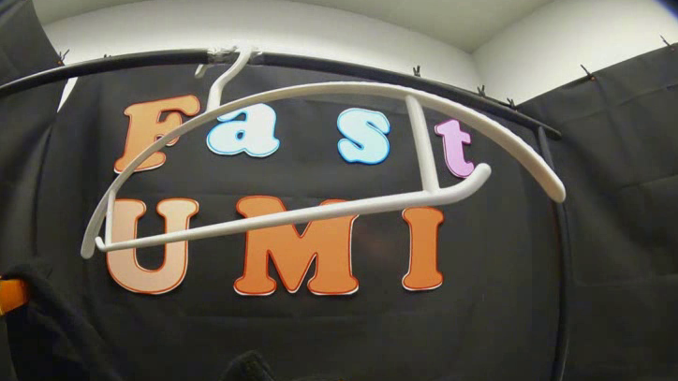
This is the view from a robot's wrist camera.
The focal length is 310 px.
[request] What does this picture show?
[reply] A white clothes hanger hangs from a black rail in front of a dark backdrop decorated with colourful letters.
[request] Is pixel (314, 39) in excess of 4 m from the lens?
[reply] no
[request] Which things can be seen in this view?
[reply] A white hanger, a black rail, black cloth, colourful letters and pale walls are in view.
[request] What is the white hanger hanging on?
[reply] The black rail
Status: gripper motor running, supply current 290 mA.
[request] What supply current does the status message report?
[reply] 290 mA
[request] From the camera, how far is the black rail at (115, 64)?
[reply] Its depth is about 0.205 m.
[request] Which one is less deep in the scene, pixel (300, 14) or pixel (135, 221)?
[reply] Looks like pixel (135, 221).
